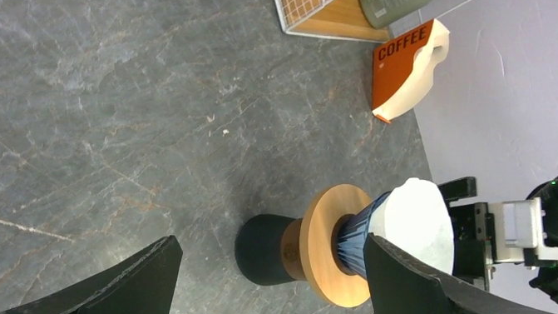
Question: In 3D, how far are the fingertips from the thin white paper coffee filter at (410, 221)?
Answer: My estimate: 18.0 cm.

